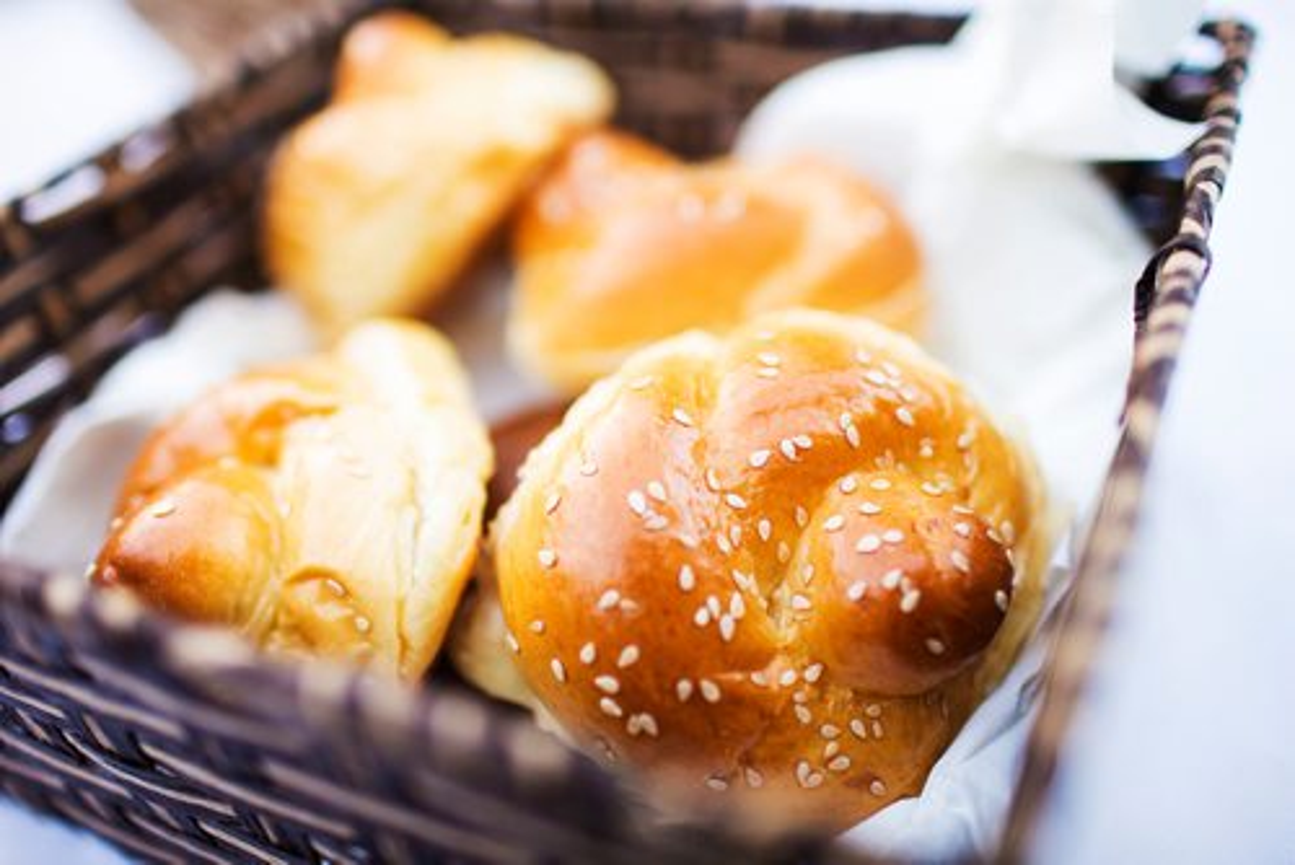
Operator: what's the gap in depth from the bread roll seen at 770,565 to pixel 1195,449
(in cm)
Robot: 6.8
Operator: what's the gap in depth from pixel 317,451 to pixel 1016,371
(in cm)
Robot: 4.4
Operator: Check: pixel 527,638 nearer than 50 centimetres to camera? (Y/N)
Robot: Y.
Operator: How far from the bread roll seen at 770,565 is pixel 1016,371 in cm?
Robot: 9.1
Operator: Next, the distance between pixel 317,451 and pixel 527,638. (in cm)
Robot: 5.3
